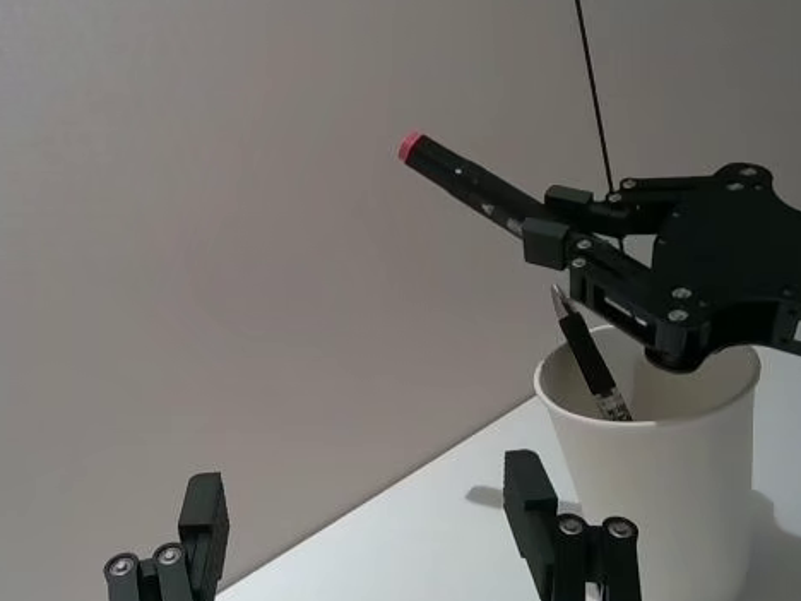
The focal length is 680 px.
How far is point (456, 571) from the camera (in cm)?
36.5
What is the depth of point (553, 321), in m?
0.504
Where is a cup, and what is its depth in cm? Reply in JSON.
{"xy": [668, 471], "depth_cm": 26.6}
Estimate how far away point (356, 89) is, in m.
0.402
